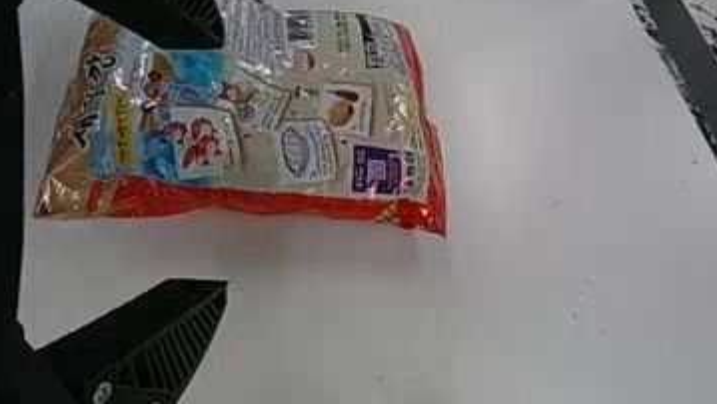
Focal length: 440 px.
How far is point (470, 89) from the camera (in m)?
0.370
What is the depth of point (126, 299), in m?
0.215
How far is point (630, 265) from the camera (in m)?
0.333
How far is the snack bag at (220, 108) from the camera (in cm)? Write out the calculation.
Actual size: about 19.7 cm
Edge pixels: (65, 102), (424, 116)
Size in the image = sqrt((424 - 65)^2 + (116 - 102)^2) = 359 px
Depth = focal length * actual size / size in the image = 440 * 19.7 / 359 = 24.1 cm
